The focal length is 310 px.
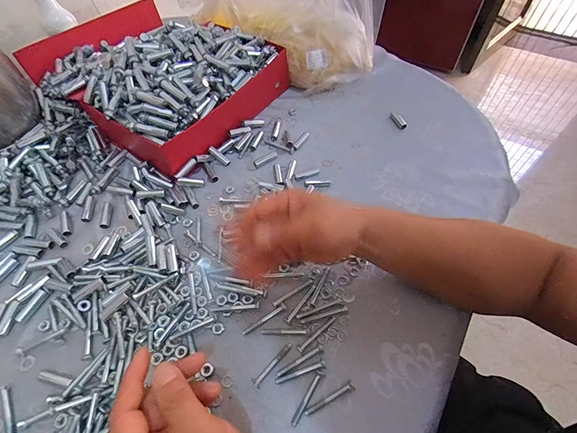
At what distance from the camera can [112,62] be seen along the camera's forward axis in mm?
468

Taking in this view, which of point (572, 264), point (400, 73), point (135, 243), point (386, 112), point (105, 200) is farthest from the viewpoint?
point (400, 73)

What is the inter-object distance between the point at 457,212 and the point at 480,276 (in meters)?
0.140

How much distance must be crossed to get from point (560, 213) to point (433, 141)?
4.605 ft

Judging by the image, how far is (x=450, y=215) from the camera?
0.444 m

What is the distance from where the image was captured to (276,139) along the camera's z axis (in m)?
0.527

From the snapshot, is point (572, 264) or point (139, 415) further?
point (572, 264)

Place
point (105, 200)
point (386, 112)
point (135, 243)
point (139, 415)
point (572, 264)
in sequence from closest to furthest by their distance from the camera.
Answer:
1. point (139, 415)
2. point (572, 264)
3. point (135, 243)
4. point (105, 200)
5. point (386, 112)

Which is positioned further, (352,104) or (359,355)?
(352,104)

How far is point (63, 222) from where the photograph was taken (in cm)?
43.5

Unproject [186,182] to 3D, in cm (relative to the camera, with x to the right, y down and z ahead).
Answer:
(-15.4, -5.0, 46.2)

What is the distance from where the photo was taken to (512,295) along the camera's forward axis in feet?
1.075

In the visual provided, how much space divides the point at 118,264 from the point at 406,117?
1.661ft

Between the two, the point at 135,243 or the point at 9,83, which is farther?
the point at 9,83

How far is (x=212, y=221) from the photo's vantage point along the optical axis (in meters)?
0.435

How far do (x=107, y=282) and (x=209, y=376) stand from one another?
16.8cm

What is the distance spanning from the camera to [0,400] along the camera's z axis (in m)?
0.319

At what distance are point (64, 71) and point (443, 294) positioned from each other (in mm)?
700

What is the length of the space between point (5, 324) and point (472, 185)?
2.111ft

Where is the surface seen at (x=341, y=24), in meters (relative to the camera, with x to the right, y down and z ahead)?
(0.093, -0.337, 0.541)

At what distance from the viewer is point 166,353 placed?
0.339 metres

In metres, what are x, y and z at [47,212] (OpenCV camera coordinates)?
(-0.347, -0.005, 0.443)

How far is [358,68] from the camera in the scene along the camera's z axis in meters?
0.577
